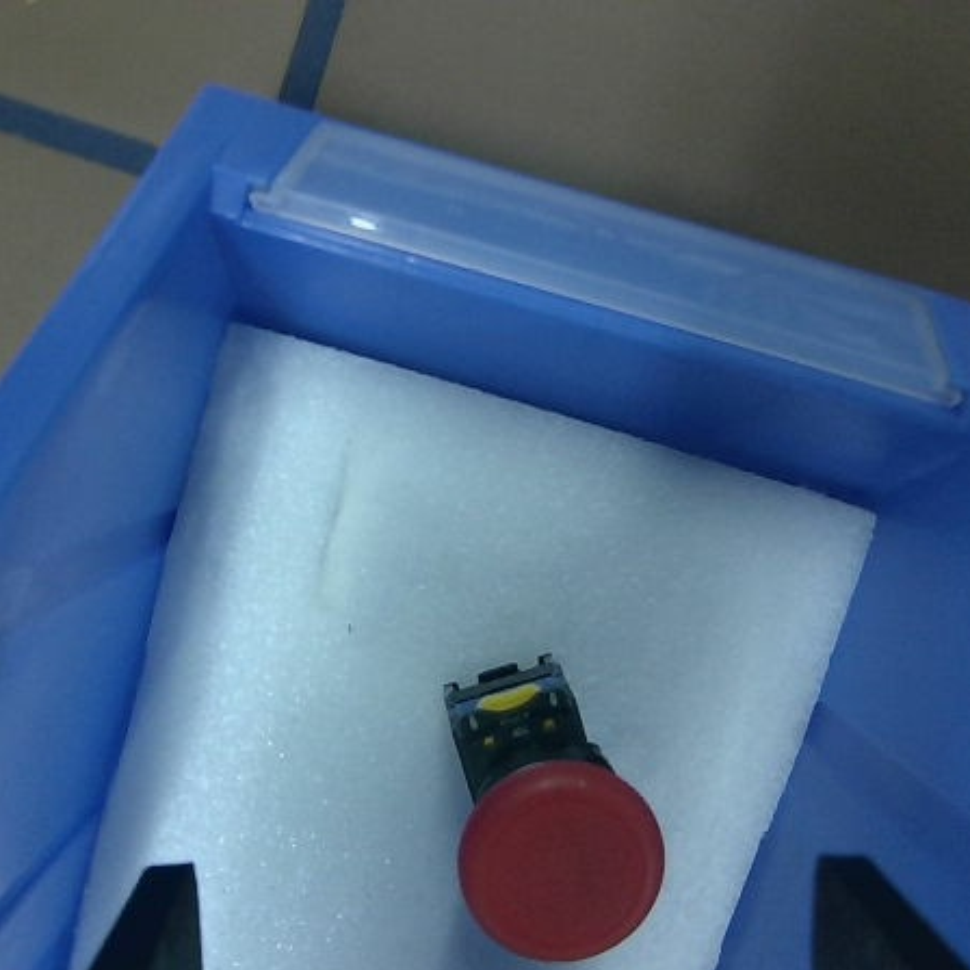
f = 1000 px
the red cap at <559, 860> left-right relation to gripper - right
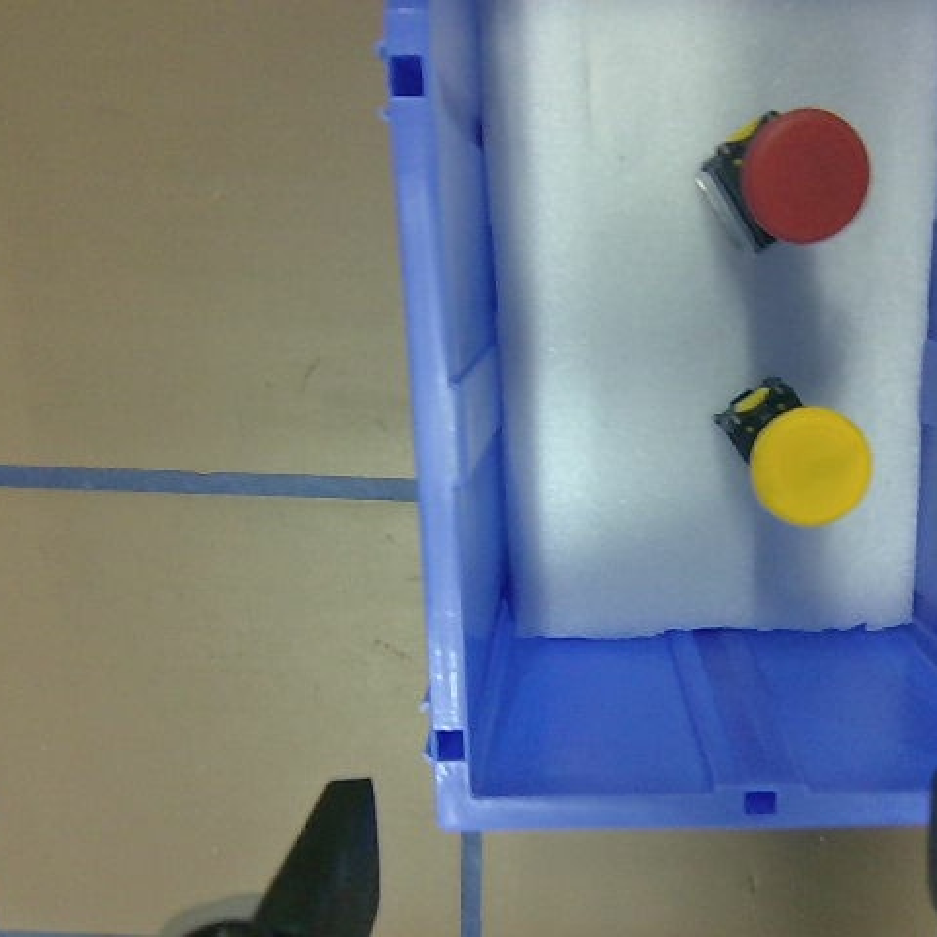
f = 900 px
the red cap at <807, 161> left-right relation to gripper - right
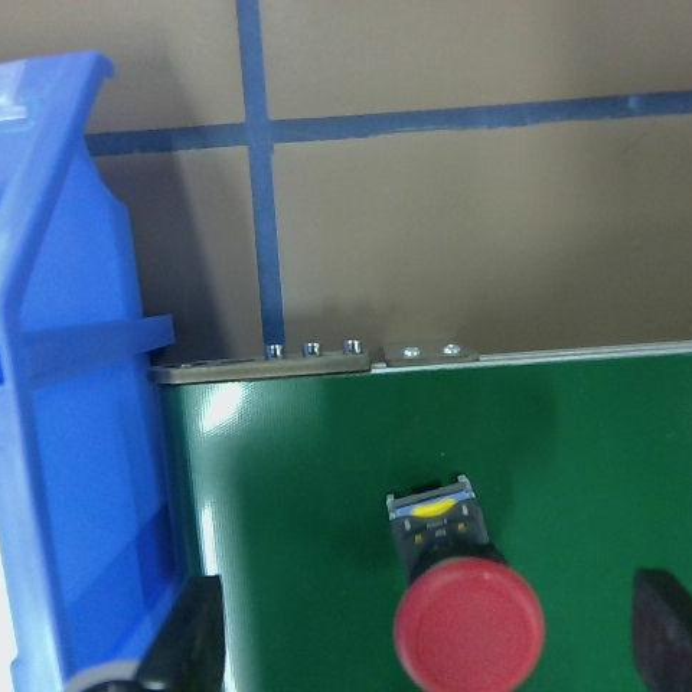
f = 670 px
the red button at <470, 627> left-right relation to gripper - right
